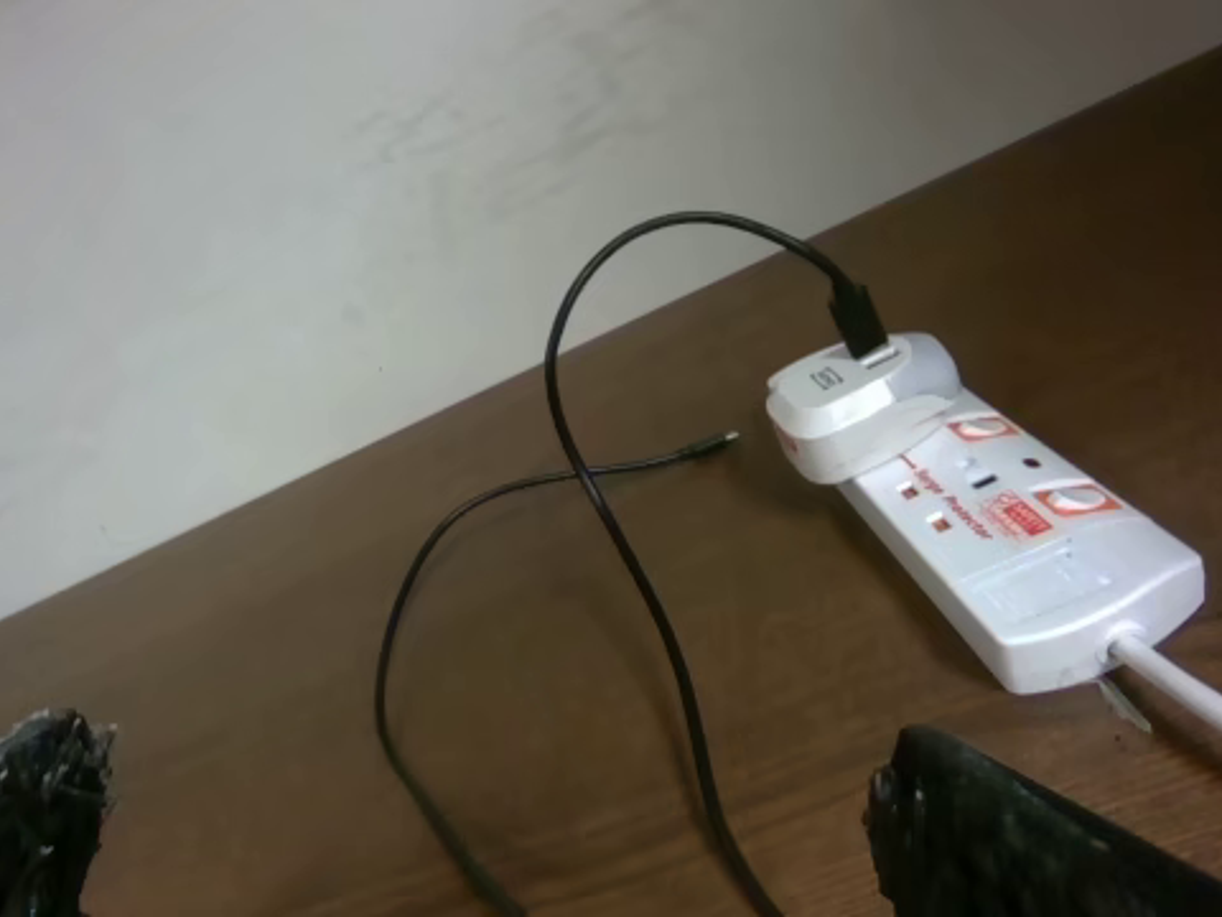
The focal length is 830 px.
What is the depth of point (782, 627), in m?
0.317
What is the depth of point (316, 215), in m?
0.563
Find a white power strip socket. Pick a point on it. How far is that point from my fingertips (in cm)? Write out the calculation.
Where the fingertips would meet: at (495, 760), depth ≈ 9.5 cm
White power strip socket: at (1050, 571), depth ≈ 25.5 cm
Ahead = object depth − fingertip depth = 25.5 − 9.5 = 16.0 cm
Right of the fingertips ≈ 17.3 cm
Down from the fingertips ≈ 0.1 cm
Total distance = √(ahead² + right² + down²) = √(16.0² + 17.3² + 0.1²) = 23.6 cm
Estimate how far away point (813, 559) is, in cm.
33.9
